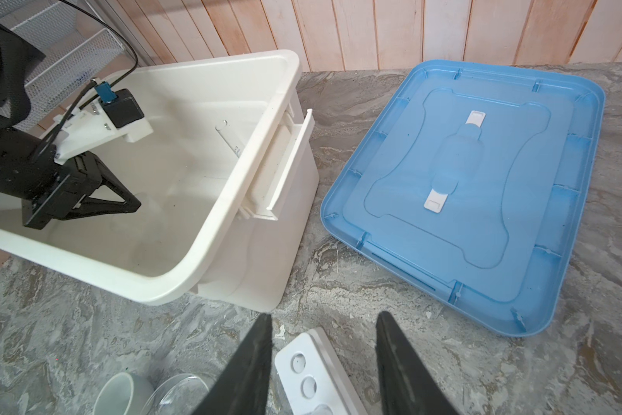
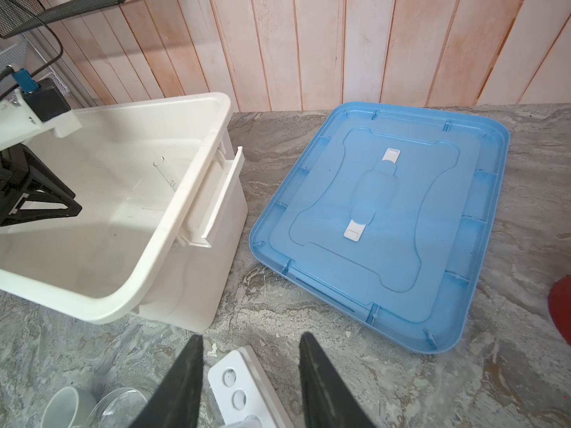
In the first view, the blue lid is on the right.
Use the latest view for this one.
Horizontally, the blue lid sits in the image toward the right.
